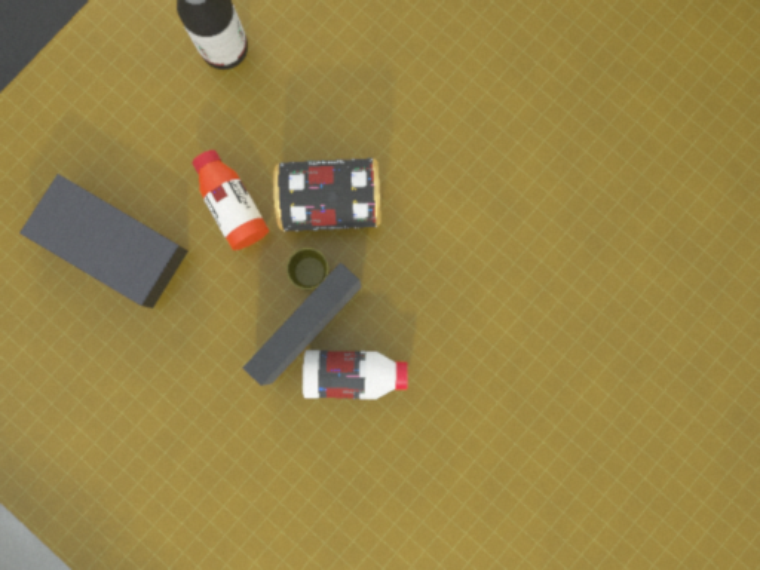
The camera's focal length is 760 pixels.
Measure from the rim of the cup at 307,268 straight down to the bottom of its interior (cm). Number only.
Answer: 2.9
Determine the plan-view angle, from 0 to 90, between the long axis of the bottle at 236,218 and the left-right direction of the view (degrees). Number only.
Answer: 60
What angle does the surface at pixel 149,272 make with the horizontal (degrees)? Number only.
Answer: 1
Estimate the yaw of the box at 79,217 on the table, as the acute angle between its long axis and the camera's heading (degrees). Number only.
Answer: 61
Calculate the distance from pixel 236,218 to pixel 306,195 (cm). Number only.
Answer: 8.4
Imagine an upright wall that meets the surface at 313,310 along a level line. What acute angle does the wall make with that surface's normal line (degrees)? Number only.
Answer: 1
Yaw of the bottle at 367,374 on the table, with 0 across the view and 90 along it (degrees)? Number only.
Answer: 1
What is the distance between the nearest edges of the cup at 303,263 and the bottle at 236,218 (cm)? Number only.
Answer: 4.0
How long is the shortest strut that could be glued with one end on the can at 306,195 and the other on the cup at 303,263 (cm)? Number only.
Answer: 1.9
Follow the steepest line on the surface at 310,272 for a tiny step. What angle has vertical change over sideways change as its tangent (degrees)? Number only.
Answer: 0
